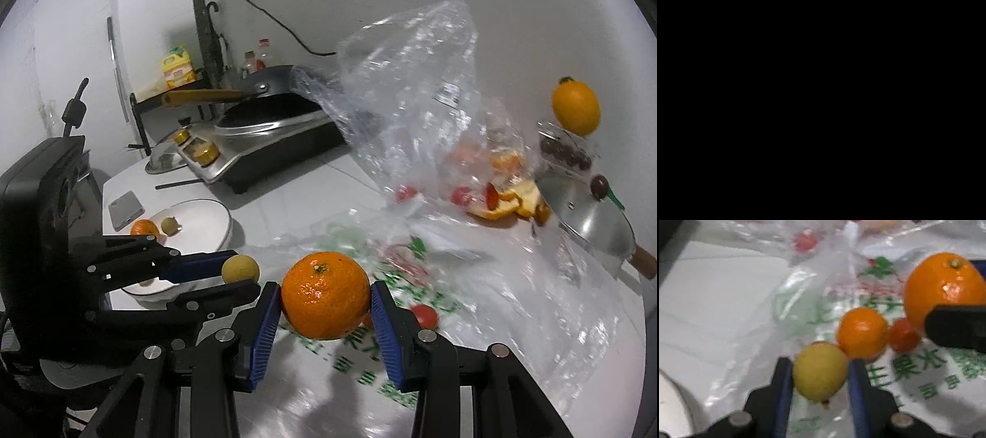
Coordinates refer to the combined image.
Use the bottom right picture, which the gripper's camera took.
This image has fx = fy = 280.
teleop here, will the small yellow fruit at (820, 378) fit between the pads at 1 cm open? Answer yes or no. No
